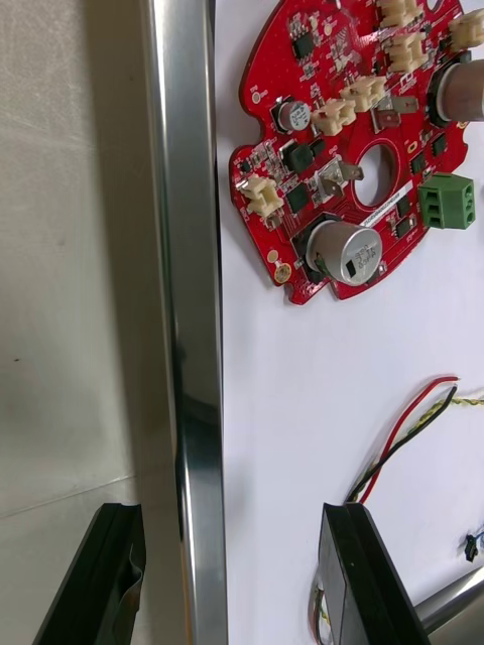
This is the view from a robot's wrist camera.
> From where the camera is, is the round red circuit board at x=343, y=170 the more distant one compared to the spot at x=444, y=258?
no
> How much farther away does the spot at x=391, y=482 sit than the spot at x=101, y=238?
Around 9.5 centimeters deeper.
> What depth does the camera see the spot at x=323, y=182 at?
Looks like 11.0 centimeters.
